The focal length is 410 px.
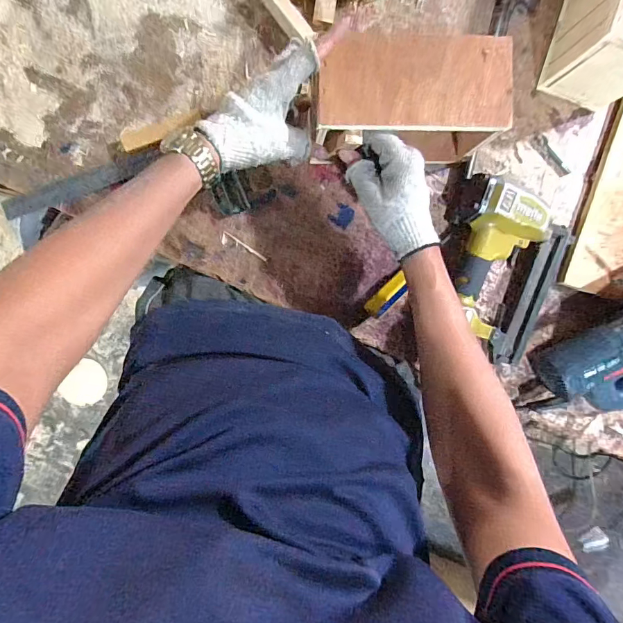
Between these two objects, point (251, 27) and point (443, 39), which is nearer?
point (443, 39)

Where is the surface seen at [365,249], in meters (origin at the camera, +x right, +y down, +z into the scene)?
(0.070, -0.079, 0.520)

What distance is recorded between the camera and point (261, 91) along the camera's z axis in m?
0.380

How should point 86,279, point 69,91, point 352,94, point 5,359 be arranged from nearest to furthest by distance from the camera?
point 5,359 → point 86,279 → point 352,94 → point 69,91

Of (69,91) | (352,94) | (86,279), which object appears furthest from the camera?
(69,91)

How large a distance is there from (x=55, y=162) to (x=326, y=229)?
33.0 centimetres

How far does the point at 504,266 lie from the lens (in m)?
0.529

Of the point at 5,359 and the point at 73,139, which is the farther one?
the point at 73,139

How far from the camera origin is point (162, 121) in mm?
481

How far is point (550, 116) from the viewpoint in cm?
52.9

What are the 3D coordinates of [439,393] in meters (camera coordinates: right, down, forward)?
(0.123, 0.079, 0.391)

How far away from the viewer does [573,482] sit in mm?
1311

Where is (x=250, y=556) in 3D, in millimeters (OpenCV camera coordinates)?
(-35, 141, 234)

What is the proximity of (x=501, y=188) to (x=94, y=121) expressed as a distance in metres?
0.478

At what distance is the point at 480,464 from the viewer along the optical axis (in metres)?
0.352

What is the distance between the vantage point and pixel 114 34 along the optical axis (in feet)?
1.545

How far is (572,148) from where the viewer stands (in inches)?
20.91

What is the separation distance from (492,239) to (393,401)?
0.229m

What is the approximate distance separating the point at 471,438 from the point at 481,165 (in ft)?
1.153

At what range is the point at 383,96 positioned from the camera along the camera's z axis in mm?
393

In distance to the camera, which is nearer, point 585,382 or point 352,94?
point 352,94

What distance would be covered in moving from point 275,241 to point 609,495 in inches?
55.63

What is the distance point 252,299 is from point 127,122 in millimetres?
255
